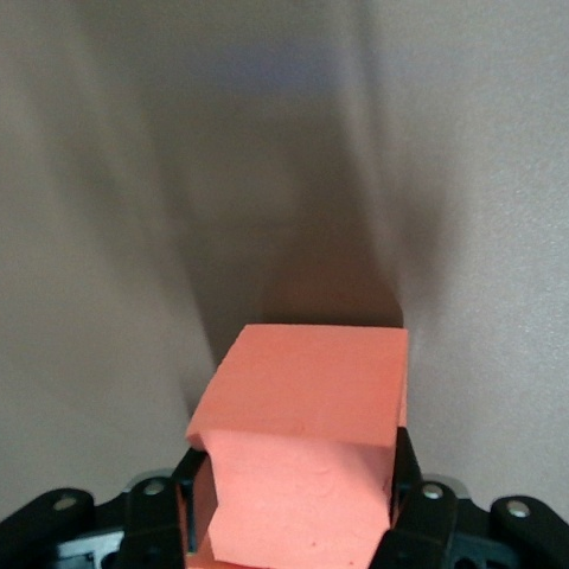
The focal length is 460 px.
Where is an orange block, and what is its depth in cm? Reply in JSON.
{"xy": [298, 415], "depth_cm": 12.9}
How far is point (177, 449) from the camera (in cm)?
22.1
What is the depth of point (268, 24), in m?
0.138
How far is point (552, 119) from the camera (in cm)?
13.4
